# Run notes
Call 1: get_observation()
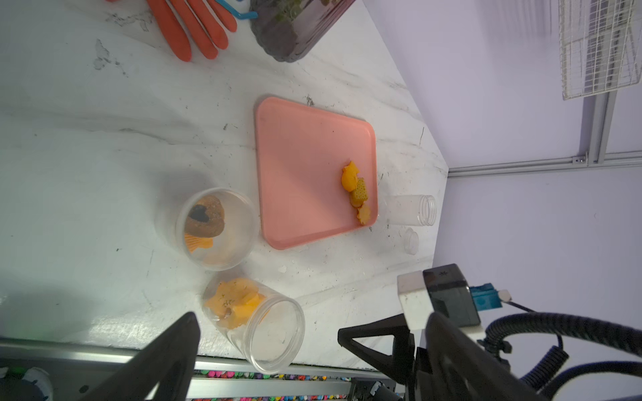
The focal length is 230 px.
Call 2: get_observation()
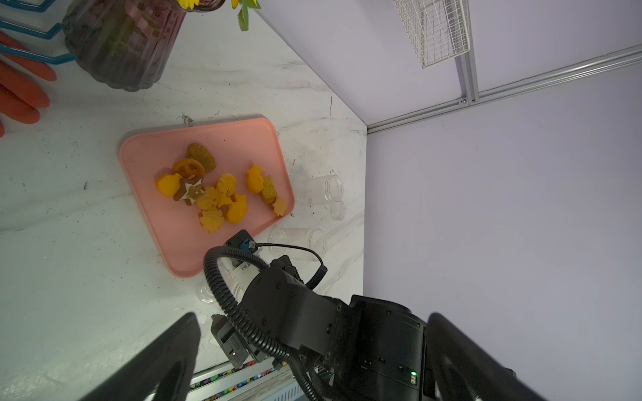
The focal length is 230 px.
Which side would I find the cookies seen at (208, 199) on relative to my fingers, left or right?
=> left
